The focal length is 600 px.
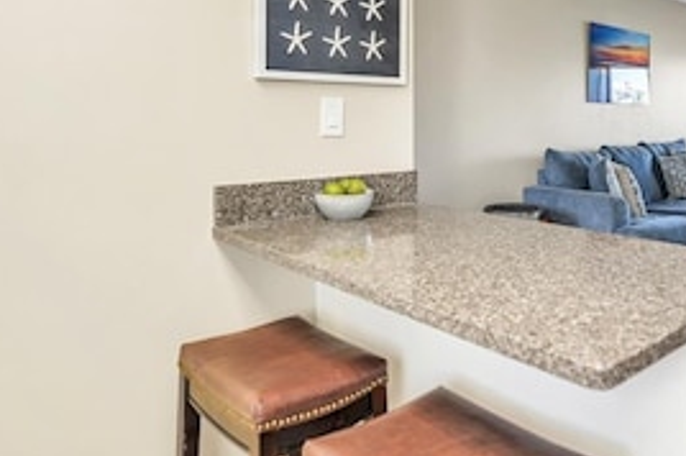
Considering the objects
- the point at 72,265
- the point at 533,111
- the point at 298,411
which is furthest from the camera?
the point at 533,111

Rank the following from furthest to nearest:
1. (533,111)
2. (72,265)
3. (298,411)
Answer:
(533,111) > (72,265) > (298,411)

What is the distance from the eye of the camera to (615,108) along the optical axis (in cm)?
478

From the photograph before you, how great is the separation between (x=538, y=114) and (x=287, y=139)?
2.96 meters

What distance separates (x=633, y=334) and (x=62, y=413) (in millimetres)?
1365

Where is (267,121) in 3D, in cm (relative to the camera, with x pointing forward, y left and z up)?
(182, 19, 32)

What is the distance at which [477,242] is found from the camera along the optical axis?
146 centimetres

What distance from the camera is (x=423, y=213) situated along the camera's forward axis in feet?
6.32

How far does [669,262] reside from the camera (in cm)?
114

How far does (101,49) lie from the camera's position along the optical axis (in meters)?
1.58

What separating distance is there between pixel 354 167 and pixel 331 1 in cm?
53

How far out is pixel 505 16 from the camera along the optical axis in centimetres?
397

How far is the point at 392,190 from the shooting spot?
2.06 metres

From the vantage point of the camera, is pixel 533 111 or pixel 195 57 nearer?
pixel 195 57

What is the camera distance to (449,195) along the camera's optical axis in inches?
154

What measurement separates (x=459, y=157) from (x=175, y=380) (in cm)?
253

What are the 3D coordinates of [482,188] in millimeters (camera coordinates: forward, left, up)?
(4079, -981, 278)

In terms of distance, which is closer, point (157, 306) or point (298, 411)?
point (298, 411)

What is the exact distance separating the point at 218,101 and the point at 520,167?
3.00 metres

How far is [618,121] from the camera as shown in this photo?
483cm

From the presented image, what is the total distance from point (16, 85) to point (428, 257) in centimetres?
97

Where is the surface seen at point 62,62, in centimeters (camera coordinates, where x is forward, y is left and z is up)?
(155, 60, 40)
